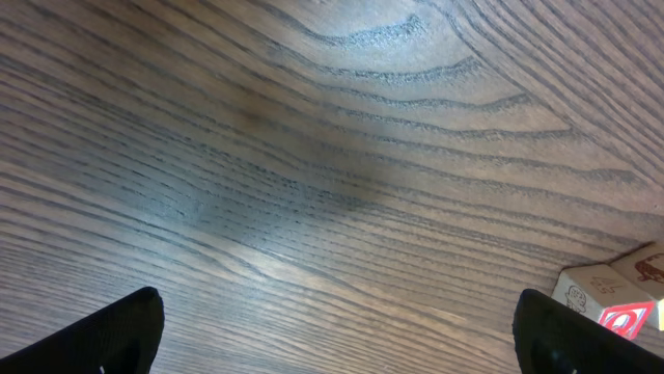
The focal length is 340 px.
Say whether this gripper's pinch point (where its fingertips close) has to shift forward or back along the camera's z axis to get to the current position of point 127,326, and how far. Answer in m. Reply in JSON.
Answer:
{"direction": "back", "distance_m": 0.017}

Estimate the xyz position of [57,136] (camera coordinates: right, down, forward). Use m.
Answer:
(-0.105, -0.020, 0.127)

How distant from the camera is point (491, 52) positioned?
0.446 feet

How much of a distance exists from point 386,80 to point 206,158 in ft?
0.26

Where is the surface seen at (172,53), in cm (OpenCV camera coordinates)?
(-5.8, -4.8, 12.1)

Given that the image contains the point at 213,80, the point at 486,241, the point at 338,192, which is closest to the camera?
the point at 213,80

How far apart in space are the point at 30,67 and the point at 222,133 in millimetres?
67

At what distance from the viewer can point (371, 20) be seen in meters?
0.12

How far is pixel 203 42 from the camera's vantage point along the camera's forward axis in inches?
4.74

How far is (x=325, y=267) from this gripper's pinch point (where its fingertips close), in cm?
7.9

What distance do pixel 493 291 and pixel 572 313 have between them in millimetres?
133

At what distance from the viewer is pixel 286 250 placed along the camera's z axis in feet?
0.54

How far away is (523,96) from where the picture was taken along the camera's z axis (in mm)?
146

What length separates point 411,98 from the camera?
14.0cm

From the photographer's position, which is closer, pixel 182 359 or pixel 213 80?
pixel 213 80

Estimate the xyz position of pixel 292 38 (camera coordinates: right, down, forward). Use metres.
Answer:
(-0.015, -0.055, 0.124)

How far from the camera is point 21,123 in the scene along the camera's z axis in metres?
0.12

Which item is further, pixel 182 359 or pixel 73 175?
pixel 182 359

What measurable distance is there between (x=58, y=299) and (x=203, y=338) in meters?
0.07

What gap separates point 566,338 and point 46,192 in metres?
0.18

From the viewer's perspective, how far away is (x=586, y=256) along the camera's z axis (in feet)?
0.65

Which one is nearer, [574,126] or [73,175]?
[73,175]

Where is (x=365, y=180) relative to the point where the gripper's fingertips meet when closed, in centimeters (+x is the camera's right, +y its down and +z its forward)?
(1.6, -3.7, 5.9)

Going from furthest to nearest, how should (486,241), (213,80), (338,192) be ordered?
(486,241)
(338,192)
(213,80)

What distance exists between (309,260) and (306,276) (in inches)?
0.42

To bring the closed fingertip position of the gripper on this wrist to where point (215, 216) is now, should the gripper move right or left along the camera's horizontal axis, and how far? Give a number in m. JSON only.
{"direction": "left", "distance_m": 0.052}

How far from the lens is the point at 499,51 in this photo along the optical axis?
0.447 ft
